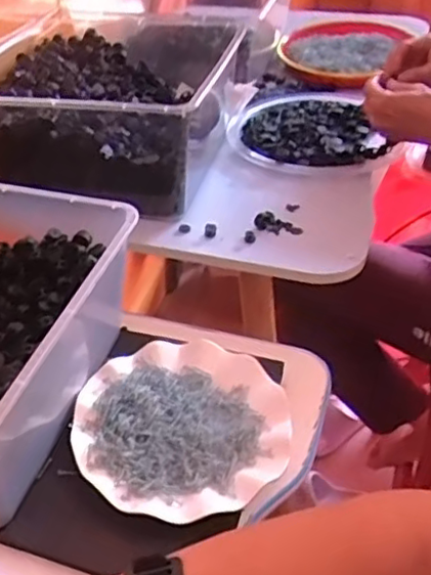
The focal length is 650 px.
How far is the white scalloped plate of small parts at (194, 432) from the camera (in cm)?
57.1
